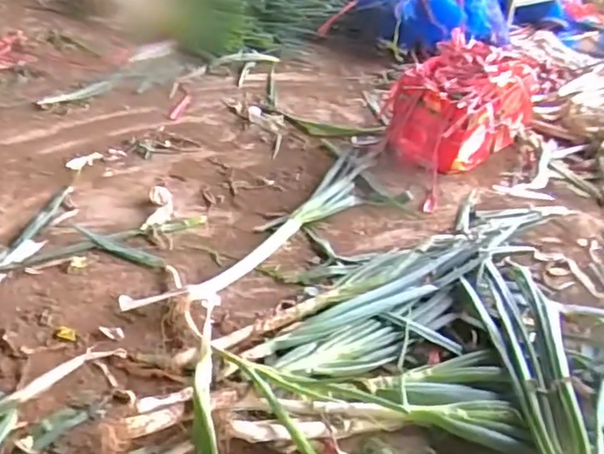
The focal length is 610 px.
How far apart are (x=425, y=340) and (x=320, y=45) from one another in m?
1.795

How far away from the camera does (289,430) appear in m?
0.952

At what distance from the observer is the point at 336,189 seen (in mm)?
1626

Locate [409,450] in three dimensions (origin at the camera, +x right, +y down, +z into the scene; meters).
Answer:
(0.174, 0.361, 0.995)

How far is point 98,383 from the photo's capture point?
1.055 m

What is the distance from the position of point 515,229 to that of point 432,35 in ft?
3.517

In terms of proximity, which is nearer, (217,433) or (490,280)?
(217,433)

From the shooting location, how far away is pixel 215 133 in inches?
74.64

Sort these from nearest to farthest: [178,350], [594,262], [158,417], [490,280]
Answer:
[158,417] < [178,350] < [490,280] < [594,262]

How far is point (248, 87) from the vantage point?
2.188m

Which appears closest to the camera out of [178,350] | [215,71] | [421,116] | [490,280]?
[178,350]

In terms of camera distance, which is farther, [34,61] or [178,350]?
[34,61]

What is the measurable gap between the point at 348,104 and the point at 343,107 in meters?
0.034

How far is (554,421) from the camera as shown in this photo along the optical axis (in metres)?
1.005

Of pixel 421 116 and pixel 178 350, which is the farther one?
pixel 421 116

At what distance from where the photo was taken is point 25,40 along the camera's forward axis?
2440 millimetres

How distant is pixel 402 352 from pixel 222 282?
39.9 cm

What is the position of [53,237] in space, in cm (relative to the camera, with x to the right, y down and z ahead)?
(-56.4, 2.3, 137.6)

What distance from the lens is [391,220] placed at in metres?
1.550

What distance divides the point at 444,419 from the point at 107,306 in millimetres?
678

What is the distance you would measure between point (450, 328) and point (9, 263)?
929 mm

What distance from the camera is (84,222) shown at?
143.8 cm

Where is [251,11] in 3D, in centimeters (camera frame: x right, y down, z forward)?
(-21.4, -91.3, 258.7)
